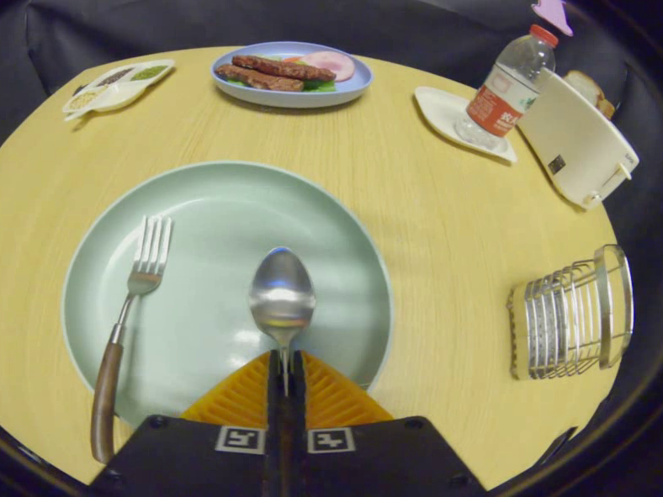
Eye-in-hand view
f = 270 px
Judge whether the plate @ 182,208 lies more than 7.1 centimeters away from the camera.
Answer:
yes
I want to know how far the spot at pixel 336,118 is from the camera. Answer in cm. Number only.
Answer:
26
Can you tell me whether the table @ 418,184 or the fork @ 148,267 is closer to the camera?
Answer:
fork
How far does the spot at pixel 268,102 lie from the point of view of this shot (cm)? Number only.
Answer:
23
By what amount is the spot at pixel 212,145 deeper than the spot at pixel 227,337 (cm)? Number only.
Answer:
7
